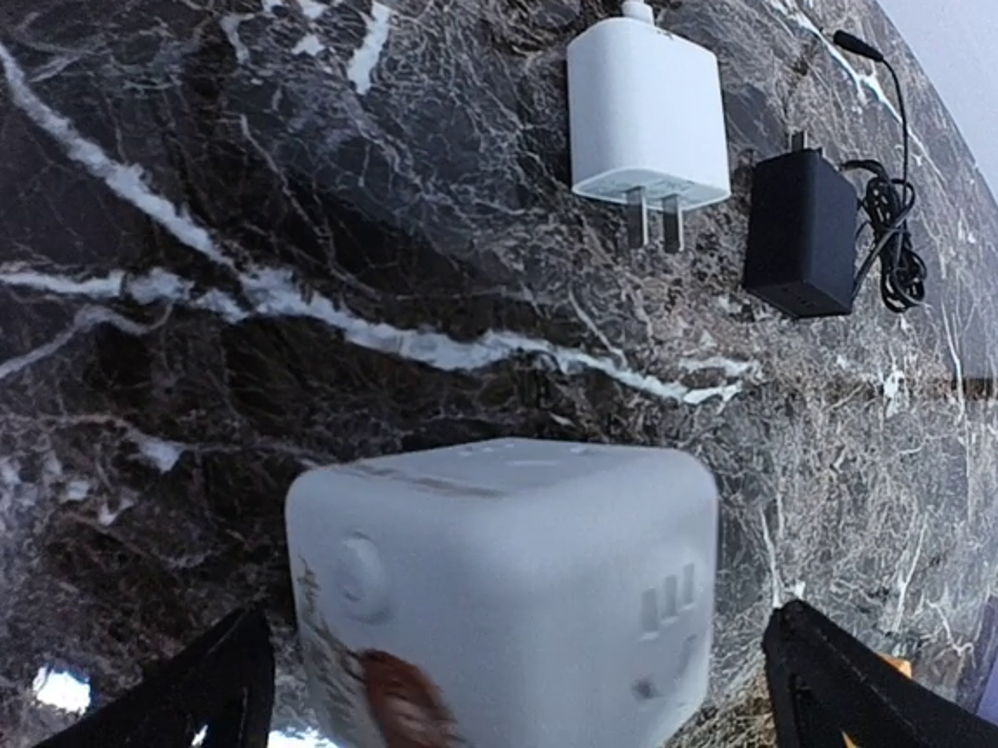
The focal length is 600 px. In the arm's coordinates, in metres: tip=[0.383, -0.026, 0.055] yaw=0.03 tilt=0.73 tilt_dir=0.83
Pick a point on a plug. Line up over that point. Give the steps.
Plug: at (502, 592)
Going straight down, the gripper lands at: (429, 583)
Gap right in the picture ≈ -0.017 m, ignoring height (the point only appears right of the landing spot because of the viewpoint)
Gap up in the picture ≈ 0.021 m
Picture right, in the arm's axes = (cos(yaw), sin(yaw)) = (cos(0.03), sin(0.03)) = (1.000, 0.030)
Picture up, in the arm's axes = (-sin(yaw), cos(yaw)) = (-0.030, 1.000)
Move = gap right × picture right + gap up × picture up = -0.017 × (1.000, 0.030) + 0.021 × (-0.030, 1.000) = (-0.018, 0.020) m
Target = tip + move = (0.383, -0.026) + (-0.018, 0.020) = (0.365, -0.006) m
Length of the move = √((-0.018)² + 0.020²) = 0.027 m
Lined up before moving (within 0.02 m)? 0.027 ≥ 0.02, so no
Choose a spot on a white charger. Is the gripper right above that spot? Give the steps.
White charger: at (648, 110)
Going straight down, the gripper lands at: (429, 583)
Gap right in the picture ≈ 0.044 m
Gap up in the picture ≈ 0.110 m
Picture right, in the arm's axes = (cos(yaw), sin(yaw)) = (cos(0.03), sin(0.03)) = (1.000, 0.030)
Picture up, in the arm's axes = (-sin(yaw), cos(yaw)) = (-0.030, 1.000)
Move = gap right × picture right + gap up × picture up = 0.044 × (1.000, 0.030) + 0.110 × (-0.030, 1.000) = (0.041, 0.111) m
Target = tip + move = (0.383, -0.026) + (0.041, 0.111) = (0.424, 0.085) m
Length of the move = √(0.041² + 0.111²) = 0.118 m
Lined up (within 0.02 m)? 0.118 ≥ 0.02, so no
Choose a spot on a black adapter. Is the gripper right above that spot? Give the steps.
Black adapter: at (801, 235)
Going straight down, the gripper lands at: (429, 583)
Gap right in the picture ≈ 0.113 m
Gap up in the picture ≈ 0.090 m
Picture right, in the arm's axes = (cos(yaw), sin(yaw)) = (cos(0.03), sin(0.03)) = (1.000, 0.030)
Picture up, in the arm's axes = (-sin(yaw), cos(yaw)) = (-0.030, 1.000)
Move = gap right × picture right + gap up × picture up = 0.113 × (1.000, 0.030) + 0.090 × (-0.030, 1.000) = (0.110, 0.093) m
Target = tip + move = (0.383, -0.026) + (0.110, 0.093) = (0.493, 0.067) m
Length of the move = √(0.110² + 0.093²) = 0.144 m
Lined up (within 0.02 m)? 0.144 ≥ 0.02, so no
